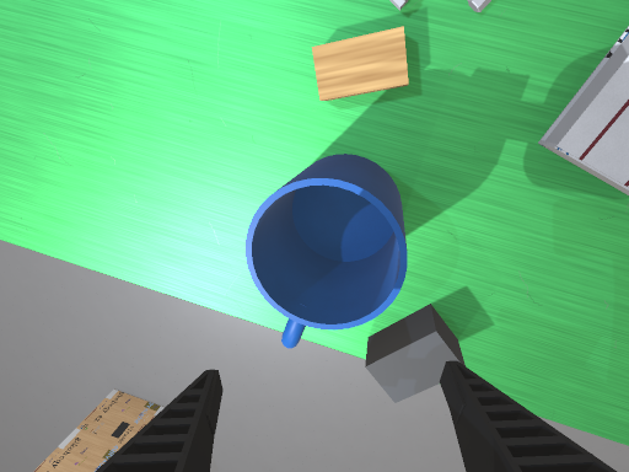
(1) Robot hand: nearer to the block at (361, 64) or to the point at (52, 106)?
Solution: block at (361, 64)
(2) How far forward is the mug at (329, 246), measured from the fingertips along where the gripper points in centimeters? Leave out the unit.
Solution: 11.2
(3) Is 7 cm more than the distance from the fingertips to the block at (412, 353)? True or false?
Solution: false
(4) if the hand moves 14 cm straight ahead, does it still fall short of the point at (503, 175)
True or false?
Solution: false
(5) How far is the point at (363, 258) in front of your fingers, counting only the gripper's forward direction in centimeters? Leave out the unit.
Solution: 10.5
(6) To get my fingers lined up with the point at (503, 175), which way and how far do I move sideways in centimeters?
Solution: 10.5 to the right
